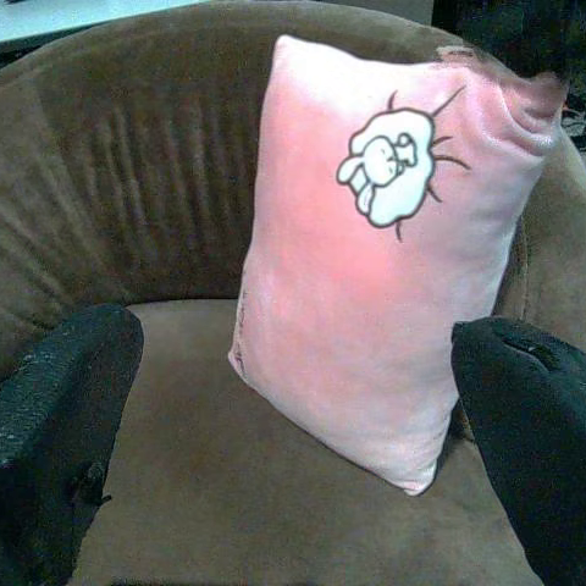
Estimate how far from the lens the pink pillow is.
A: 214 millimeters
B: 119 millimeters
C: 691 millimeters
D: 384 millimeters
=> D
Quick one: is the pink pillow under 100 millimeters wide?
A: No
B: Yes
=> A
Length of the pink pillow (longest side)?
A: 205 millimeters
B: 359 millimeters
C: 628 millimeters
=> B
